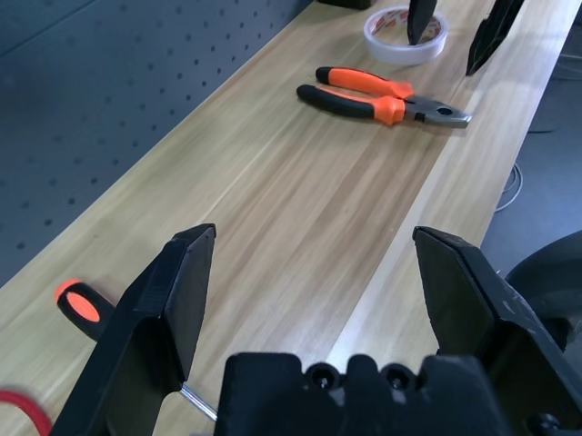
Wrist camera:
Looking at this photo, is the spot at pixel (322,27) or the spot at pixel (77,24) farther from where the picture was taken?
spot at pixel (322,27)
Which of the two, the spot at pixel (207,321) or the spot at pixel (456,379), is further from the camera?
spot at pixel (207,321)
How far is the spot at pixel (120,21) from me, looking through this camera (centimetres)? A rough figure will do. Leave out the unit.
27
Not the pixel distance, the real one: how far is the spot at pixel (120,21) from the spot at pixel (178,230) (centimetres)? A rough figure will do. Leave out the unit.
16
what depth is the spot at pixel (25,278) at
Give it in centimetres. A rough figure will do. Leave out the unit.
27
